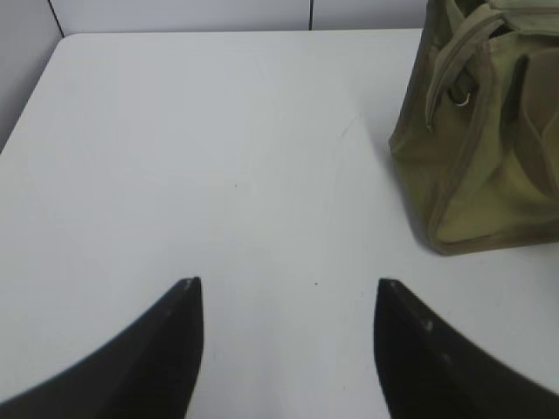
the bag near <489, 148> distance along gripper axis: 0.226 meters
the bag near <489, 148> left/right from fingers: 0.159 meters right
